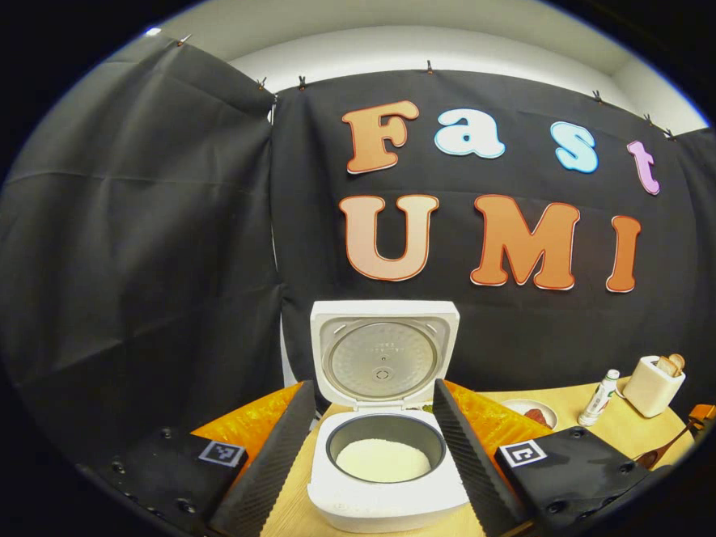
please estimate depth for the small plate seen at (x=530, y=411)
Roughly 491 millimeters from the viewpoint.

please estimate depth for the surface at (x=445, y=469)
Roughly 266 millimeters from the viewpoint.

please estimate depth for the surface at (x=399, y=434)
Roughly 408 millimeters from the viewpoint.

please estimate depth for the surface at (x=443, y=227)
Roughly 753 millimeters from the viewpoint.

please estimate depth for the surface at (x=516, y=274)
Roughly 683 millimeters from the viewpoint.

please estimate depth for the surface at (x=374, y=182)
Roughly 824 millimeters from the viewpoint.

